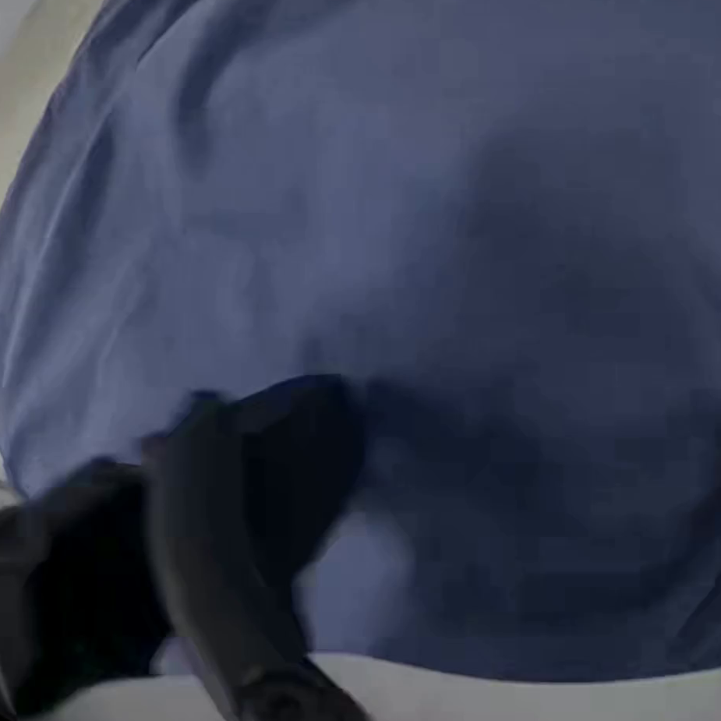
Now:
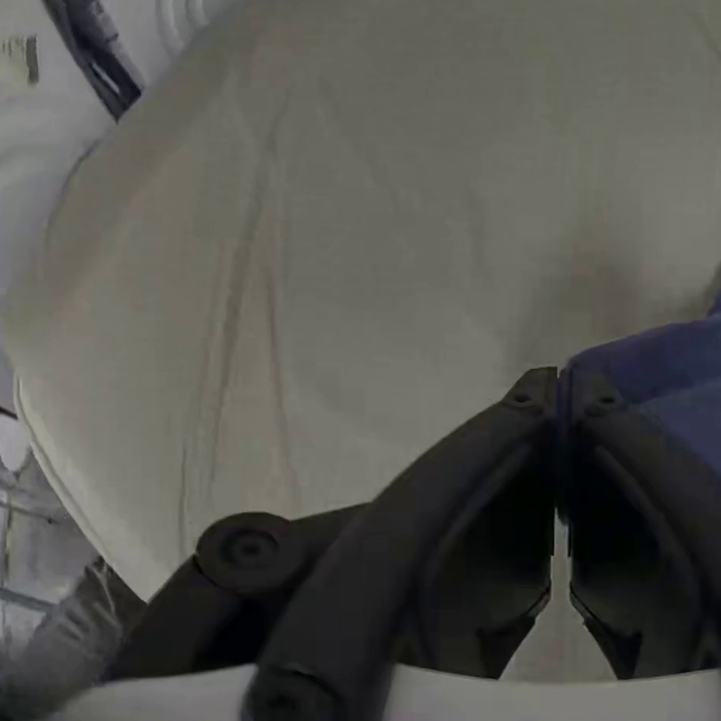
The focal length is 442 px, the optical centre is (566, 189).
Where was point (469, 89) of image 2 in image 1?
out of view
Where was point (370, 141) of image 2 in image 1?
out of view
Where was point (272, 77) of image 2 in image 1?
out of view
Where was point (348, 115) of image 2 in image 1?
out of view
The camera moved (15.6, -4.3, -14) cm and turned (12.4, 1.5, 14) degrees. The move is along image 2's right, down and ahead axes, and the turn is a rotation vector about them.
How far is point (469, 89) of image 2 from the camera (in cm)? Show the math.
Match in image 1: out of view, so can't triangulate
Depth ≈ 37.3 cm
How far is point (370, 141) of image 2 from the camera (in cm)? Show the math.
Match in image 1: out of view, so can't triangulate
Depth ≈ 34.1 cm
